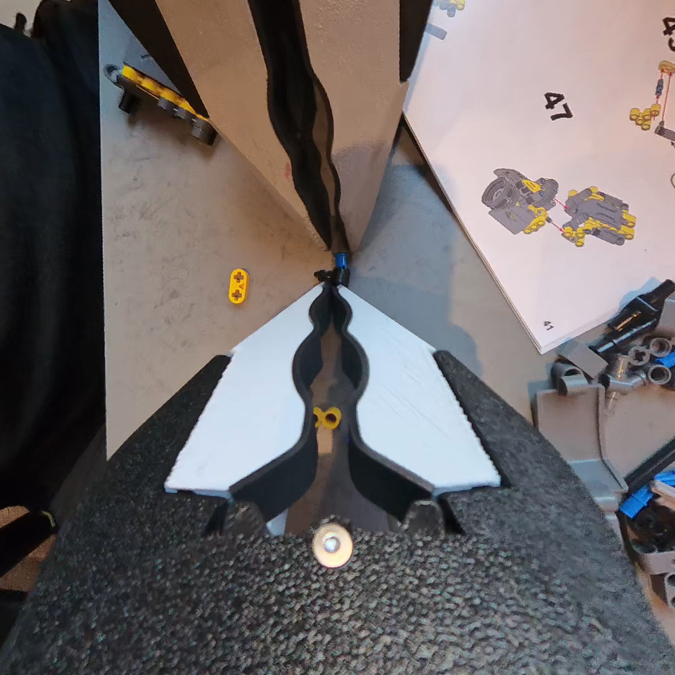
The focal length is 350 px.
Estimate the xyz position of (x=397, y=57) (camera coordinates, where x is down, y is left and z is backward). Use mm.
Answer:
(-74, -16, -88)

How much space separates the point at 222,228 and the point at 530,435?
14.4 centimetres

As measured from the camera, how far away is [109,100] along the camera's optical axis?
162mm

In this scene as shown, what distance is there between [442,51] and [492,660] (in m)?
0.175

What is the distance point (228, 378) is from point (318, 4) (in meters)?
0.094

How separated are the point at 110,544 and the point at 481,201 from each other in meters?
0.154

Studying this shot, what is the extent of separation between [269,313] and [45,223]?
5.58 inches

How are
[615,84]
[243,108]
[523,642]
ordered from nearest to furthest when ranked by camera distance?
[523,642] < [243,108] < [615,84]

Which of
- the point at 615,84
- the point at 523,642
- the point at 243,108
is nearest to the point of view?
the point at 523,642

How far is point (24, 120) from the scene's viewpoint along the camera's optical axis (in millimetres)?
182

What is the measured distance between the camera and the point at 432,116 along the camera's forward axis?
0.449ft

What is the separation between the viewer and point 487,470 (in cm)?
6.8

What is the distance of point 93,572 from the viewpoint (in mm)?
53

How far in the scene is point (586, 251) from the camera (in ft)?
0.449

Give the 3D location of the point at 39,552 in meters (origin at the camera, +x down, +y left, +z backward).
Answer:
(0.589, 0.828, -0.994)

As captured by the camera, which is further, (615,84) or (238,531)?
(615,84)

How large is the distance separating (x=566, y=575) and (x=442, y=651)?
0.079 feet

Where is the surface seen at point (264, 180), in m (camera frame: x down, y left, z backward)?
(-0.056, 0.026, -0.119)

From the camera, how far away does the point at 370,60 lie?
89mm

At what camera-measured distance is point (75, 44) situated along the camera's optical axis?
23.7 cm

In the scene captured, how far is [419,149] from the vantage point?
142 millimetres

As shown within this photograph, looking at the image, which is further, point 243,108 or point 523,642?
point 243,108
